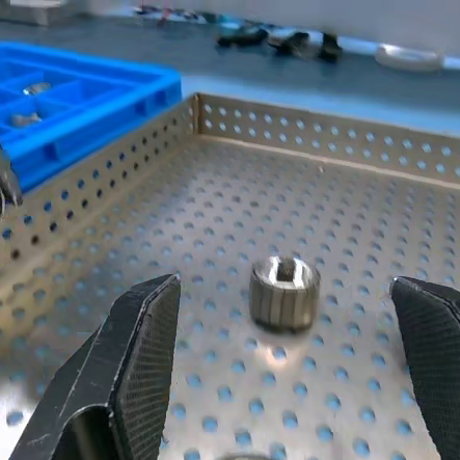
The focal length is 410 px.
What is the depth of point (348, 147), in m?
0.369
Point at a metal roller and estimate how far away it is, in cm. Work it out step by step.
Pixel: (282, 282)
Edges: (281, 328), (286, 257)
Apparent span = sqrt((286 - 281)^2 + (328 - 257)^2) = 71 px
Physical span ≈ 3.7 cm
Distance = focal length * physical span / apparent span = 410 * 3.7 / 71 = 21.4 cm
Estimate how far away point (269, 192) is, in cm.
32.8
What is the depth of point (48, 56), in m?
0.439
